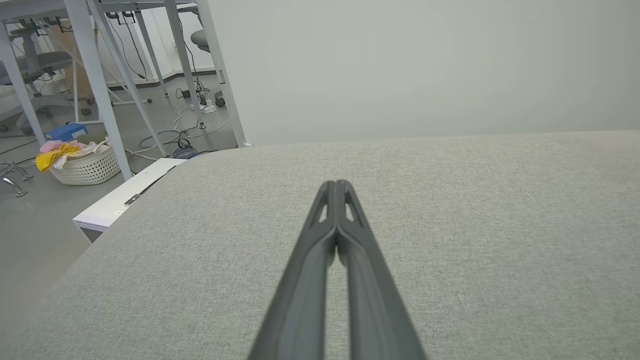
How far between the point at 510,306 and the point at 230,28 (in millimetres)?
714

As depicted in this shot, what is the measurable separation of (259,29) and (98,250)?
1.768 ft

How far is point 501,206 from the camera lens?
28.5cm

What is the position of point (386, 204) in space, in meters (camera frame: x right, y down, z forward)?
(0.081, 0.029, 0.310)

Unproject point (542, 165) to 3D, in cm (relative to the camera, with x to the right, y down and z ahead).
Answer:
(30.9, -2.0, 34.3)

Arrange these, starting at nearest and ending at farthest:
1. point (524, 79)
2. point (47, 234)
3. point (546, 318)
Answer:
point (546, 318) < point (524, 79) < point (47, 234)

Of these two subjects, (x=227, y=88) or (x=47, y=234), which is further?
(x=47, y=234)

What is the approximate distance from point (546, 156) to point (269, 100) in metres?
0.608

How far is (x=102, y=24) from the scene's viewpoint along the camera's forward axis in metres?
1.021

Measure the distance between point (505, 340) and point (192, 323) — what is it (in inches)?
9.89

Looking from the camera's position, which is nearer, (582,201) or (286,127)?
(582,201)

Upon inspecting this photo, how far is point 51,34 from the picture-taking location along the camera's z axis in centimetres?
205.4

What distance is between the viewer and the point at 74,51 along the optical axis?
184.7 cm

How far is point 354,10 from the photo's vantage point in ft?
1.800

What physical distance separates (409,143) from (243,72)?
1.533 feet

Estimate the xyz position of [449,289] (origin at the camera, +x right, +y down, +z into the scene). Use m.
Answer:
(0.111, 0.094, 0.220)

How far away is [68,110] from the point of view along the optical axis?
7.030 ft

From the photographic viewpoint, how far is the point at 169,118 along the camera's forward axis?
190.0cm

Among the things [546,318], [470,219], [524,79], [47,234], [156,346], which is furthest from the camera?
[47,234]

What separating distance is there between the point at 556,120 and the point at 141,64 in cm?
304.6

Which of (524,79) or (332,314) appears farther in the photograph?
(524,79)

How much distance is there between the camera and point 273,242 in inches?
11.20

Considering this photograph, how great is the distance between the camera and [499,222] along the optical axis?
267 millimetres
